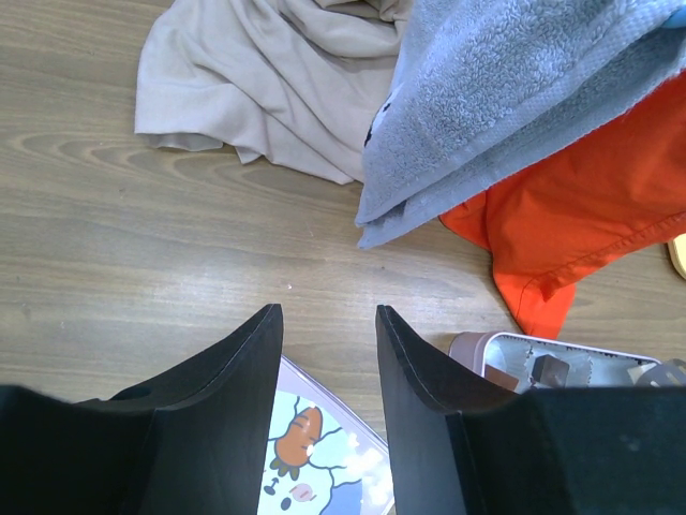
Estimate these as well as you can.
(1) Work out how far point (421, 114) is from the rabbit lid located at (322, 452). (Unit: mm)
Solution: Around 275 millimeters, point to point.
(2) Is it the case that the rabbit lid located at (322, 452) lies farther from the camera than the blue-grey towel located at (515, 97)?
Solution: yes
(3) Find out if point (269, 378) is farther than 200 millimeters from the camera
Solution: no
